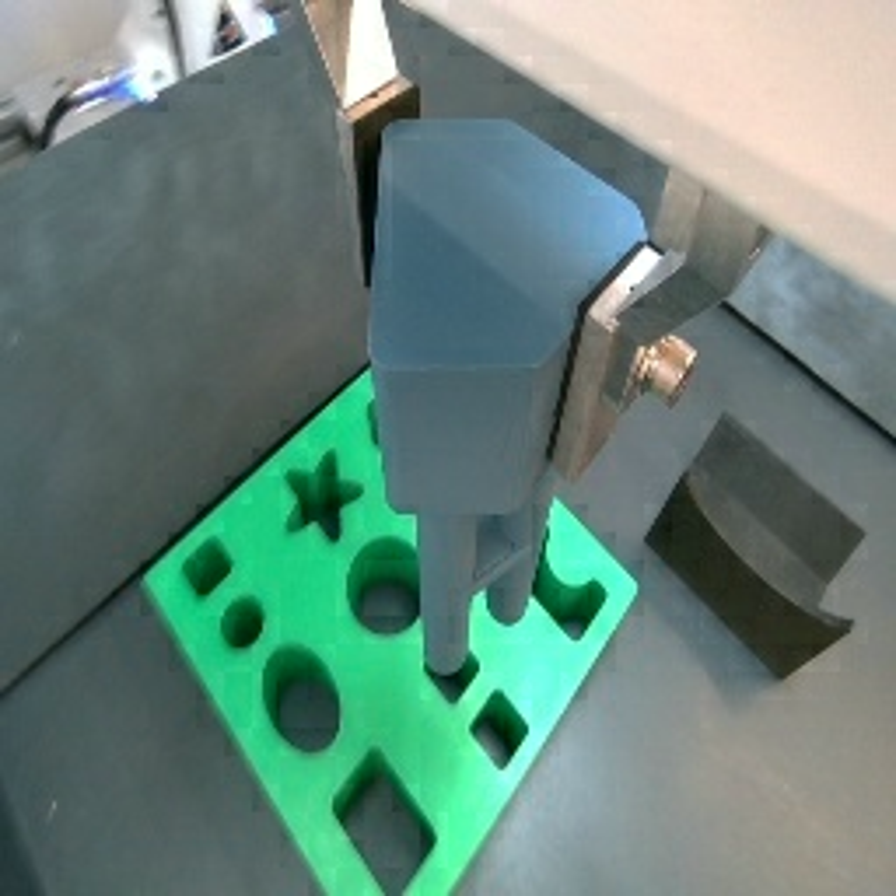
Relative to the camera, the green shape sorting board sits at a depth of 0.343m.
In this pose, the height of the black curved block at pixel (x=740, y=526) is 0.063m.
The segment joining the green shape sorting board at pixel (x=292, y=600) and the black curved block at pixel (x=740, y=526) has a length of 0.347m.
